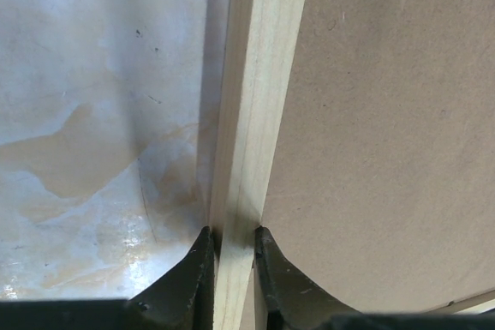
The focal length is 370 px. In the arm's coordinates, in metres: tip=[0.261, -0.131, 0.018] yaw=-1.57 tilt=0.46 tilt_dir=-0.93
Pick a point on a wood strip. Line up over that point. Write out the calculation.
Wood strip: pixel (266, 4)
Where the gripper would land: (236, 237)
Gap right in the image ~ 0.007 m
Gap up in the image ~ 0.085 m
Image right, in the arm's axes = (cos(yaw), sin(yaw)) = (cos(-1.57), sin(-1.57)) = (0.001, -1.000)
Image up, in the arm's axes = (-sin(yaw), cos(yaw)) = (1.000, 0.001)
Move = gap right * image right + gap up * image up = 0.007 * (0.001, -1.000) + 0.085 * (1.000, 0.001) = (0.085, -0.007) m
New position = tip + move = (0.261, -0.131) + (0.085, -0.007) = (0.346, -0.138) m
Length of the move = sqrt(0.085**2 + (-0.007)**2) = 0.085 m
Lined up before moving (within 0.02 m)? 0.085 >= 0.02, so no
